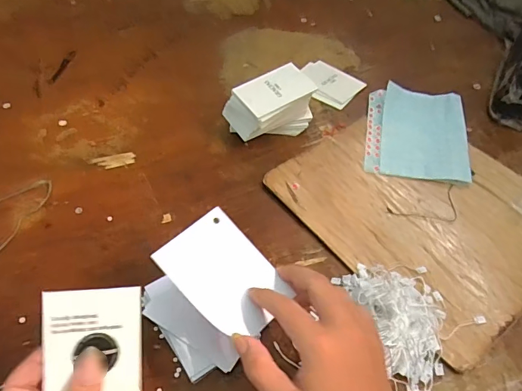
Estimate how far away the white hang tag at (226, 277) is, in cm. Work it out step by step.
Endpoints: (184, 229), (268, 323)
Actual size ≈ 10.1 cm
Size in the image = √((268 − 184)² + (323 − 229)²) = 126 px
Focal length ≈ 420 px
Distance from the camera = focal length × actual size ÷ size in the image = 420 × 10.1 ÷ 126 = 33.7 cm
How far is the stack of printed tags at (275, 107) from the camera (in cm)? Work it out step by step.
Endpoints: (229, 127), (317, 87)
Actual size ≈ 12.4 cm
Size in the image = √((317 − 229)² + (127 − 87)²) = 97 px
Distance from the camera = focal length × actual size ÷ size in the image = 420 × 12.4 ÷ 97 = 53.7 cm
